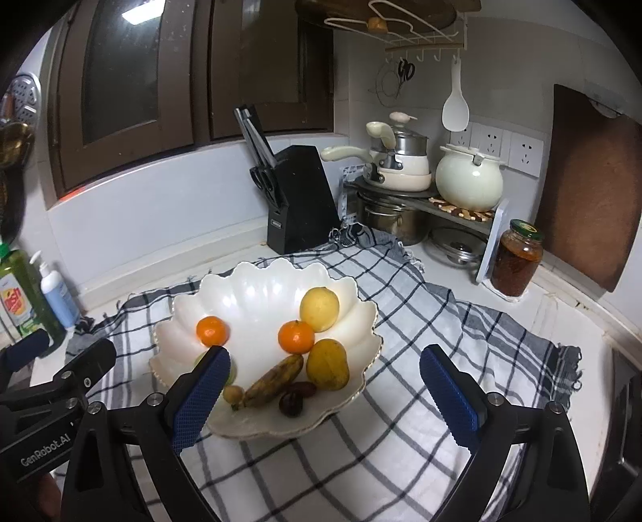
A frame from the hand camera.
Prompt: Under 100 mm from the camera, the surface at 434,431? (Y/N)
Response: N

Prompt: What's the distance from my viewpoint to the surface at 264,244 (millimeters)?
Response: About 593 mm from the camera.

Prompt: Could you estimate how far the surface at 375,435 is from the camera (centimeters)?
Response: I'd estimate 22.6 cm.

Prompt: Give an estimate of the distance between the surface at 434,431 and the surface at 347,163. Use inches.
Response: Around 23.5 in, point to point.

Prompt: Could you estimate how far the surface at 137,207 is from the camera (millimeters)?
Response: The surface at 137,207 sits about 387 mm away.

